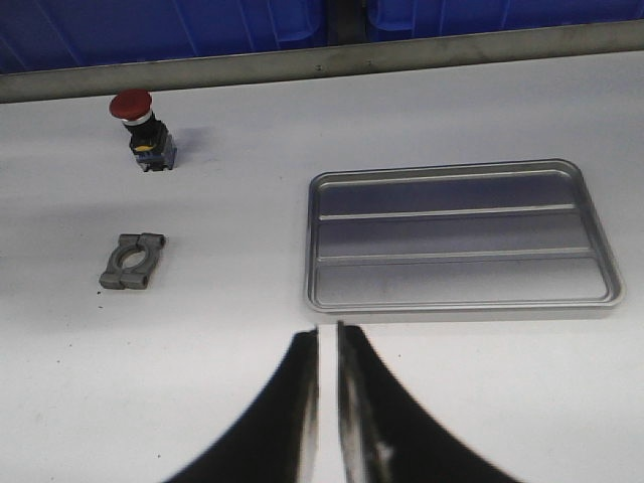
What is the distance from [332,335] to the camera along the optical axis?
0.372 metres

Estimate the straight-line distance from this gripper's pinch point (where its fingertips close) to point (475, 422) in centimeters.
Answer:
24.7

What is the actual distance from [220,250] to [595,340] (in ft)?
0.973

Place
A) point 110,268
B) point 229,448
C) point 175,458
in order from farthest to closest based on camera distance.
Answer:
1. point 110,268
2. point 175,458
3. point 229,448

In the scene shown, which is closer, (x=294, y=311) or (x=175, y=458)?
(x=175, y=458)

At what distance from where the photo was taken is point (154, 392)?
36.2cm

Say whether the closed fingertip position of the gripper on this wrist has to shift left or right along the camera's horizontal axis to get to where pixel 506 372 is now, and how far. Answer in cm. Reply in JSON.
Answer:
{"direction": "right", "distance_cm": 12.5}

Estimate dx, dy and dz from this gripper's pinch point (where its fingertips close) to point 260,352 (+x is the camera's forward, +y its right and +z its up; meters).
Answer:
(0.255, -0.047, -0.060)

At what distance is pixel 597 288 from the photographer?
366 mm

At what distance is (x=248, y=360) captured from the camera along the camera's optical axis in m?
0.368

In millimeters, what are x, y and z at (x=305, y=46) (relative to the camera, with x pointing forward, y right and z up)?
(550, -15, 203)

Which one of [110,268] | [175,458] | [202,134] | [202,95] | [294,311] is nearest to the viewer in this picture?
[175,458]

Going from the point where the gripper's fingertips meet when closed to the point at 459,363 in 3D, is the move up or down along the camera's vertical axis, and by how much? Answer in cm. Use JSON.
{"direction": "down", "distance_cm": 6.2}

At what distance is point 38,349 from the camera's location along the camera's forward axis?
395 mm

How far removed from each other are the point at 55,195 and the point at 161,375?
24.1 centimetres

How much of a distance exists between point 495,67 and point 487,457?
0.396 m

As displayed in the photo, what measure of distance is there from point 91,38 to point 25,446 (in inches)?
16.27

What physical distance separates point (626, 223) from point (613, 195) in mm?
30

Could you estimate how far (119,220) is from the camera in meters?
0.468

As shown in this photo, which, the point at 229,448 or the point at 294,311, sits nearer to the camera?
the point at 229,448

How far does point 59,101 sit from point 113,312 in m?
0.320

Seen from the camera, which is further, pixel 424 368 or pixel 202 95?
pixel 202 95

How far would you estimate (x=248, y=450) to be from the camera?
0.226 feet

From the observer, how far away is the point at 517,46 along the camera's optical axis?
1.737 feet

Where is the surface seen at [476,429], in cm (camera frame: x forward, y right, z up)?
(32.1, 10.1, -12.8)

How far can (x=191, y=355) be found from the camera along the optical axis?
37.6 centimetres

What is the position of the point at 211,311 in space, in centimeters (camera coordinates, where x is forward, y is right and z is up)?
(39.7, -8.6, -6.5)
